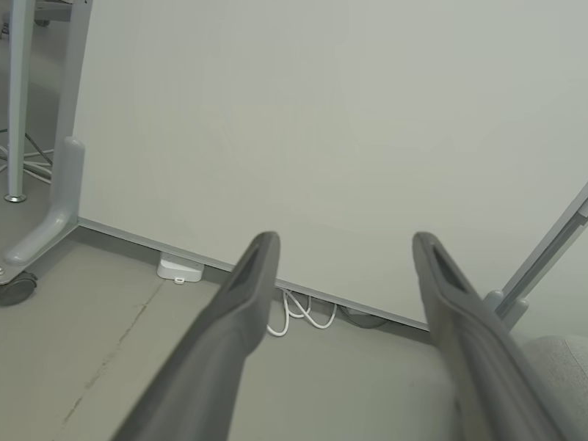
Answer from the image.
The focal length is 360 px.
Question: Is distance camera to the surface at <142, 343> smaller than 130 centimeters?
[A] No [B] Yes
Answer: [B] Yes

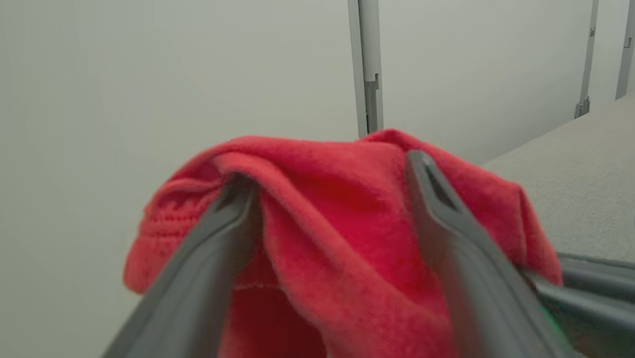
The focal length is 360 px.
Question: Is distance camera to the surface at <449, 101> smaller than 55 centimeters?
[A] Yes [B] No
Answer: [B] No

